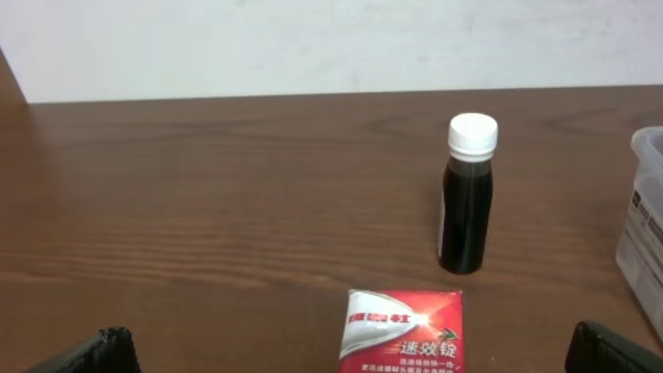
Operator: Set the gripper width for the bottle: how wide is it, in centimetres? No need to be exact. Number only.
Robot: 3
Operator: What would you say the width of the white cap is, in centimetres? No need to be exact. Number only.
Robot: 3
